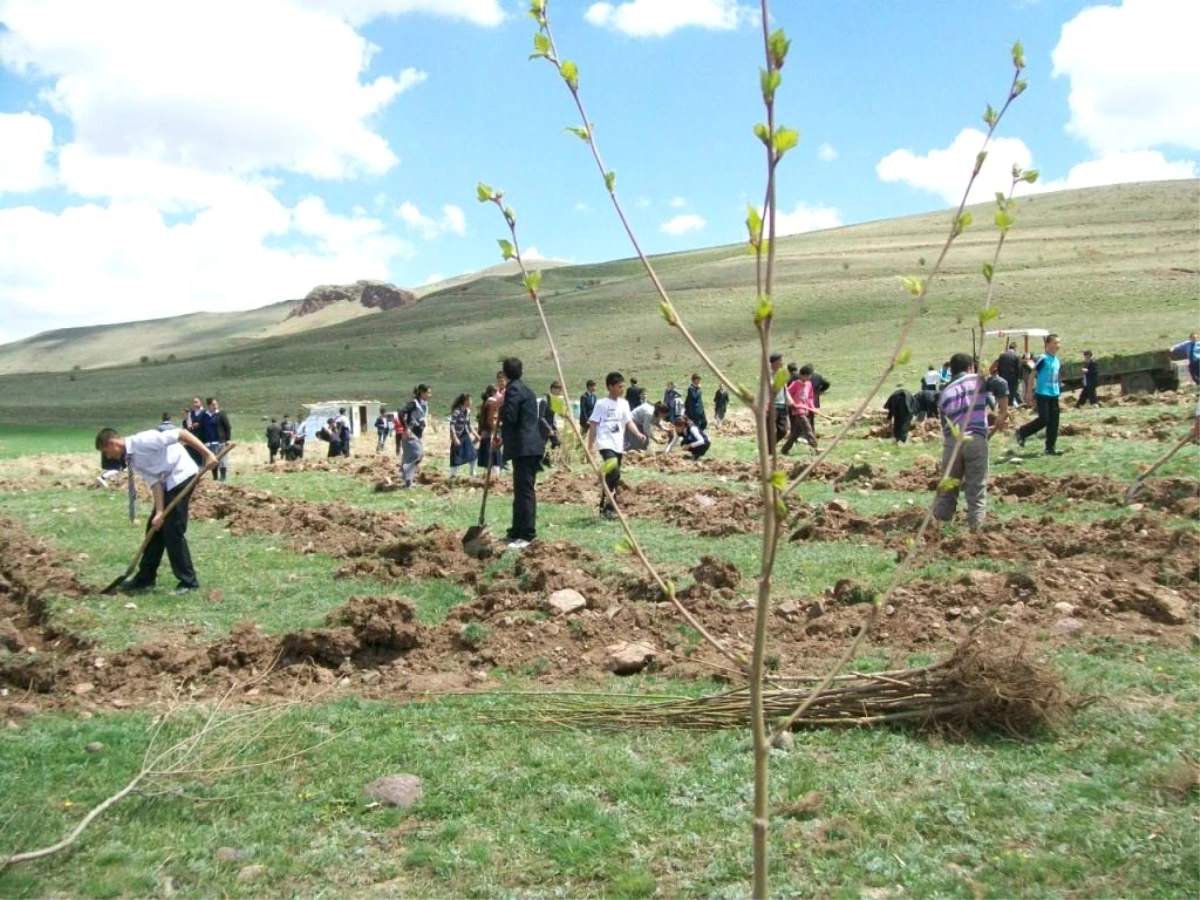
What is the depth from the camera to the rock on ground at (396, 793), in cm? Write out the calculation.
Edges: (362, 792), (422, 791)
Real size parallel to the image plane ≈ 29.2 cm
Apparent size = √((422 − 362)² + (792 − 791)²) = 60 px
Focal length ≈ 1040 px
Depth = focal length × real size ÷ apparent size = 1040 × 29.2 ÷ 60 = 506.1 cm
